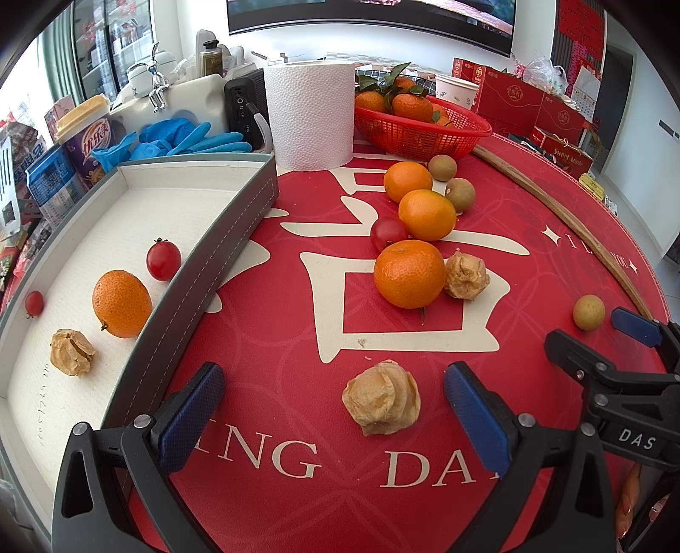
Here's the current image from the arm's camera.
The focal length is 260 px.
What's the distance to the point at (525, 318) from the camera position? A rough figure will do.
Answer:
13 centimeters
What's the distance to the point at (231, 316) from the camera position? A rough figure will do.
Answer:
13 centimeters
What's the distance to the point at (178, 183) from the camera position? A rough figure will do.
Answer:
20 centimeters
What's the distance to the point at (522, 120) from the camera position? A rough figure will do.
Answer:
90 centimeters
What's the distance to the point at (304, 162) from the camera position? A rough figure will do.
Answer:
21 centimeters
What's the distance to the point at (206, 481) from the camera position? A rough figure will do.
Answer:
8 centimeters
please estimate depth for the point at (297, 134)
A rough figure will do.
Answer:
19 centimeters
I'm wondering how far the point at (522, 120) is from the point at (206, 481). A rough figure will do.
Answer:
168 centimeters
